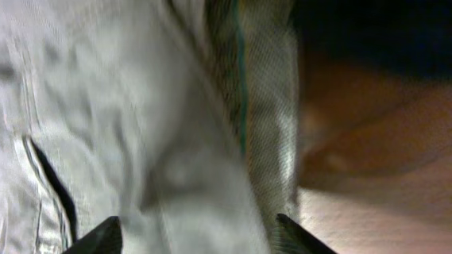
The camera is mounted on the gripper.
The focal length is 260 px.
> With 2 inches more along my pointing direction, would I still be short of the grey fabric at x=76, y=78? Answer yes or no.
yes
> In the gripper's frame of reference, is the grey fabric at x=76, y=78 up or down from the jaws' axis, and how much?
Go 1.7 inches up.
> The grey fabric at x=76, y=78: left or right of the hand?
Confirmed: left.
